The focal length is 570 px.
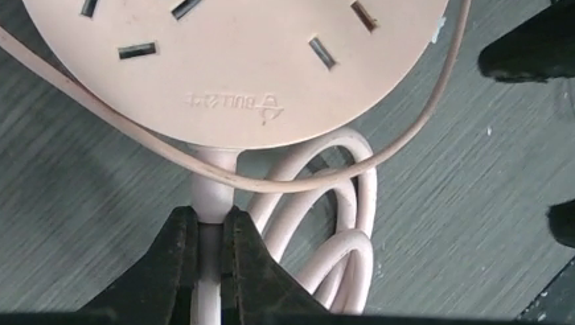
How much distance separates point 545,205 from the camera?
31.3 cm

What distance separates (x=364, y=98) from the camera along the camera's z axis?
0.129 metres

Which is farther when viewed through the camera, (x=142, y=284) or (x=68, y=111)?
(x=68, y=111)

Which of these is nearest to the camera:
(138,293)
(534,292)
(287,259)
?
(138,293)

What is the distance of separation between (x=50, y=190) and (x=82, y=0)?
77 millimetres

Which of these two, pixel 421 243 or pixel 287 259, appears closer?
pixel 287 259

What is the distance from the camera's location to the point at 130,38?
11.1 centimetres

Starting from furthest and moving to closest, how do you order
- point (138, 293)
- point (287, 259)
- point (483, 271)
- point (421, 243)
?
point (483, 271) → point (421, 243) → point (287, 259) → point (138, 293)

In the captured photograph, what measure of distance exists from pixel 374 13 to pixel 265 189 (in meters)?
0.048

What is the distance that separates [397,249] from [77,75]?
18.7 centimetres

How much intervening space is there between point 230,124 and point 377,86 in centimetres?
3.5

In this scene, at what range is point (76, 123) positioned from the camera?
16.2 centimetres

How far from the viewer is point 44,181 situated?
0.163 meters

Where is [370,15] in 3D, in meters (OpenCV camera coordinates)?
(0.018, -0.032, 0.127)

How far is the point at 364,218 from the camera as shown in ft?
0.739

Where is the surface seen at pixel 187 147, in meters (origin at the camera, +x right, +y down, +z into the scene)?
(-0.023, -0.003, 0.127)

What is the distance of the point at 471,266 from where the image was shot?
0.298 metres

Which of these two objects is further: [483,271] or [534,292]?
[534,292]

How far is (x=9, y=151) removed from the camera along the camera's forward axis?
15.4 centimetres

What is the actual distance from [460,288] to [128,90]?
0.235m

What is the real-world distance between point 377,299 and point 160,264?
0.618 feet

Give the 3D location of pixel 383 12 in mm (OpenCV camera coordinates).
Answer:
(21, -33, 128)

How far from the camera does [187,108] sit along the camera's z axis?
0.116m
